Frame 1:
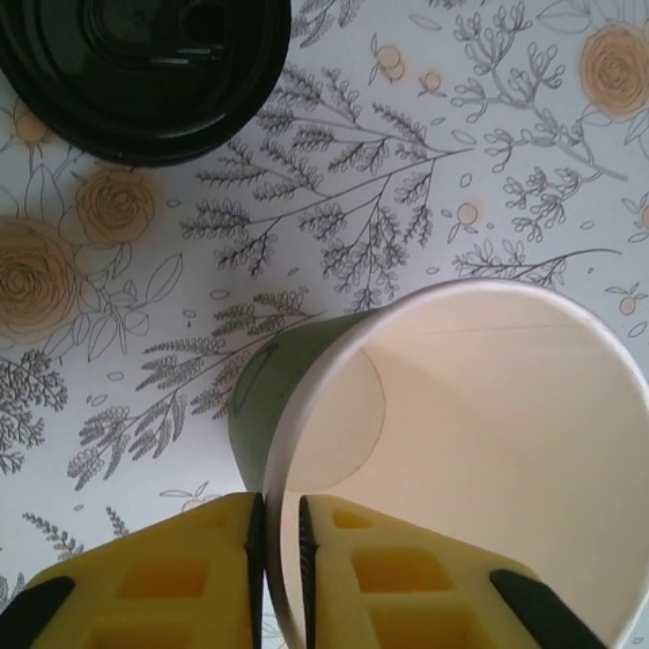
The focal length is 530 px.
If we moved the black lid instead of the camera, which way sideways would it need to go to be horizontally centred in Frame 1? right
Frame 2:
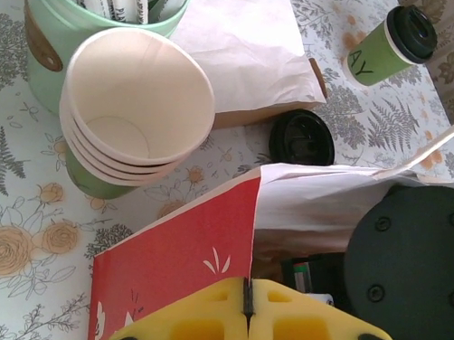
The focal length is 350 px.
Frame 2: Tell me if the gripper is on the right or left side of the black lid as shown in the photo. left
